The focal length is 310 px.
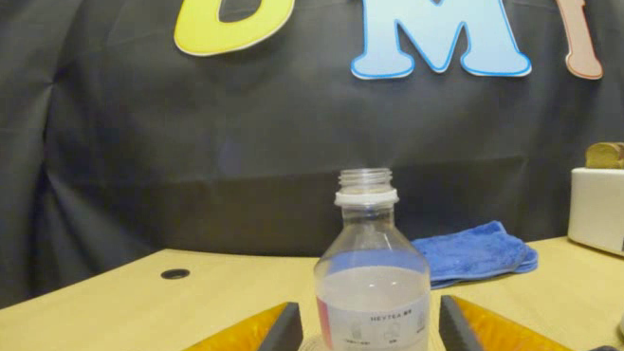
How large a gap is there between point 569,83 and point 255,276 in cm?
73.5

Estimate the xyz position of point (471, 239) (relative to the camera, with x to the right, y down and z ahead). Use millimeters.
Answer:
(262, 124, 444)

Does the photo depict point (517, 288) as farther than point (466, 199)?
No

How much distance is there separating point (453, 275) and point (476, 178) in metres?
0.21

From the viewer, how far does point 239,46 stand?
52.5 cm

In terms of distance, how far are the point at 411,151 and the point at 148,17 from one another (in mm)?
693

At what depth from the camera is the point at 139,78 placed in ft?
1.86

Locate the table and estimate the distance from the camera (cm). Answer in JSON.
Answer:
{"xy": [135, 308], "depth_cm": 34.5}

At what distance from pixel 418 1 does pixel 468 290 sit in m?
0.56

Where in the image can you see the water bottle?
(374, 304)

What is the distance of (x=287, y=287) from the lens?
0.42m

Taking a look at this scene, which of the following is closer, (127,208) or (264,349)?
(264,349)

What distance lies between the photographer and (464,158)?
47.5 cm

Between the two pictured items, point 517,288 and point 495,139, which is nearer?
point 517,288

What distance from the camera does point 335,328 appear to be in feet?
0.45

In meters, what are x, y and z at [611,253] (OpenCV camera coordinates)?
(0.477, 0.154, 0.296)

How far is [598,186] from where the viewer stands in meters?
0.33

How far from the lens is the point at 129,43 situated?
0.57m

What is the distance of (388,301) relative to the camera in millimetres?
127
